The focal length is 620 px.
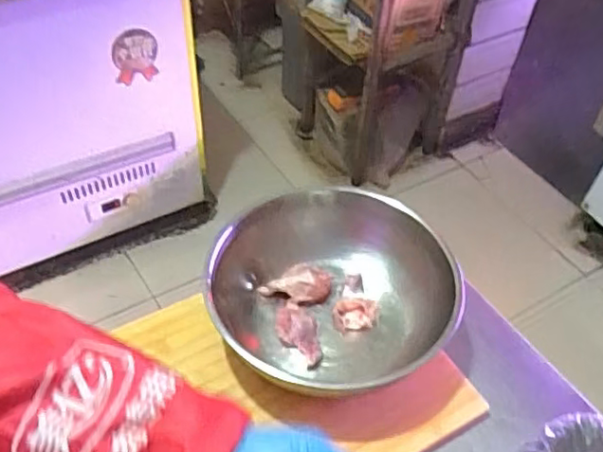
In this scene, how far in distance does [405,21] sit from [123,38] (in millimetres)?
757

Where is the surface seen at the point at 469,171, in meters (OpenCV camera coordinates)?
(0.611, -0.189, 2.228)

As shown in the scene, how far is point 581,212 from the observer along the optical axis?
2.037 m

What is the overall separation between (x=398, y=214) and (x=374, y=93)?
4.055ft

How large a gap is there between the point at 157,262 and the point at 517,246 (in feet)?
3.793

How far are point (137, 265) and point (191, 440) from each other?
5.230 ft

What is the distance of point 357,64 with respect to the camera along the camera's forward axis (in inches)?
71.85

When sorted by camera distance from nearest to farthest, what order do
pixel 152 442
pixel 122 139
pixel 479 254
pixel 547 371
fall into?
1. pixel 152 442
2. pixel 547 371
3. pixel 122 139
4. pixel 479 254

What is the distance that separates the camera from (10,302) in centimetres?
37.3

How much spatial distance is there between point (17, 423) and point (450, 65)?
1.944 m

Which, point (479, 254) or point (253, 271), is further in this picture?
point (479, 254)

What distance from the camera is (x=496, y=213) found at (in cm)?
211.0

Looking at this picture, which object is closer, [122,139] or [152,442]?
[152,442]

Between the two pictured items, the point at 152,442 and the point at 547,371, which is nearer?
the point at 152,442

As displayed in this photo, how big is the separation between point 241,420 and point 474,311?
510 mm

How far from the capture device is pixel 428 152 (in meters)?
2.241

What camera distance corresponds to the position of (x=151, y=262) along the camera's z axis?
1.872 meters

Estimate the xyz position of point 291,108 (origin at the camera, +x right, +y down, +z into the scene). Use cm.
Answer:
(-3.0, -40.5, 225.3)

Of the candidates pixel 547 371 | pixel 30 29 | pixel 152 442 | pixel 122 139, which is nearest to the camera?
pixel 152 442

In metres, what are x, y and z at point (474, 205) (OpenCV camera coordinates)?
(0.605, -0.064, 2.135)

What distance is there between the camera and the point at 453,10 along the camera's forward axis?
1.921 meters

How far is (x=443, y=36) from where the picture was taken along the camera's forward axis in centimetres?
191.5

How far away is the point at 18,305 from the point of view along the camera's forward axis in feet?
1.223
